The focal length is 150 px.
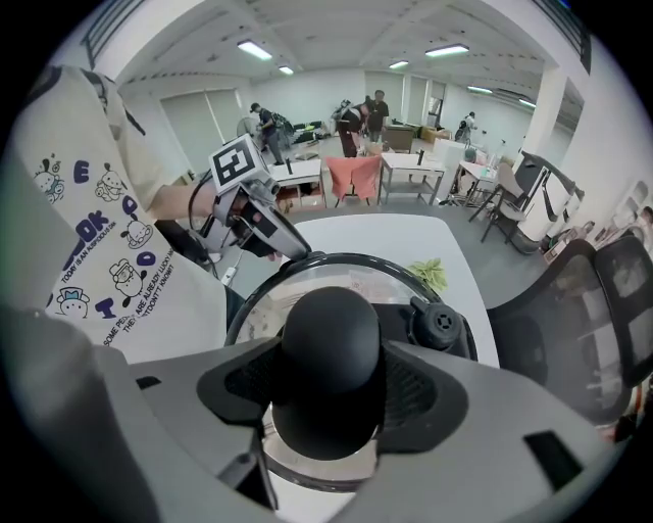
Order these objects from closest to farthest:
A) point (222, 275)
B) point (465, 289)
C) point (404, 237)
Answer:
1. point (465, 289)
2. point (404, 237)
3. point (222, 275)

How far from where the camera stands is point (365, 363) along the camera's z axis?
8.6 centimetres

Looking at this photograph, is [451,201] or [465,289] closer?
[465,289]

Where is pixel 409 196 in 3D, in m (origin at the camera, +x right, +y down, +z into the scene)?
(1.096, -0.949, 1.922)

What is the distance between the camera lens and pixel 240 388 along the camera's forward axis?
64 mm

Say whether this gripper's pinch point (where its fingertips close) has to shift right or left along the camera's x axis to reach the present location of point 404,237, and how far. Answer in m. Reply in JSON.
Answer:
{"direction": "right", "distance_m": 0.246}

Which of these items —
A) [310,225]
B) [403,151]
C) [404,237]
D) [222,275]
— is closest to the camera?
[404,237]

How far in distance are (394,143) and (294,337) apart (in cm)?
486.1

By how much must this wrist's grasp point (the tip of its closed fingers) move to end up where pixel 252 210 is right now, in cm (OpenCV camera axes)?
(-9.4, -12.2, 7.4)

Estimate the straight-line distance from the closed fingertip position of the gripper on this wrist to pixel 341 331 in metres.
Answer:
0.02

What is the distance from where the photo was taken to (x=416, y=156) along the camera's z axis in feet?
5.25

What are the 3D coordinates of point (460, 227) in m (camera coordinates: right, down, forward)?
(1.543, -0.445, 1.499)

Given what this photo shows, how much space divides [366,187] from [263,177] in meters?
2.04

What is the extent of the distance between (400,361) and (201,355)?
112 mm

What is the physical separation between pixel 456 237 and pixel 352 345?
6.398 ft

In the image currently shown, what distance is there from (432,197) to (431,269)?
203.6 cm

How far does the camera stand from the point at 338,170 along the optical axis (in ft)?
5.62

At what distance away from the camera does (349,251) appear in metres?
0.46

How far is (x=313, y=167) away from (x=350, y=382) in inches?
73.41

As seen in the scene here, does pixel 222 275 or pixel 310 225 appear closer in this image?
pixel 310 225

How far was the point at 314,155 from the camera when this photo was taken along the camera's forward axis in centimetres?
287.9

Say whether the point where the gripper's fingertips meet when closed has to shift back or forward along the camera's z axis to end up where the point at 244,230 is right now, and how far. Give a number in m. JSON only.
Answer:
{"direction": "forward", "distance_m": 0.112}

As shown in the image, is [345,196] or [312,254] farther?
[345,196]

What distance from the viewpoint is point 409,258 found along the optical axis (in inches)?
16.61

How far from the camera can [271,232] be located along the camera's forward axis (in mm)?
183

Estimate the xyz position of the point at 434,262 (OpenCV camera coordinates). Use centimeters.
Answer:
(24.7, -0.6, 33.1)

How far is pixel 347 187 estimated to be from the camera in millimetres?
1914
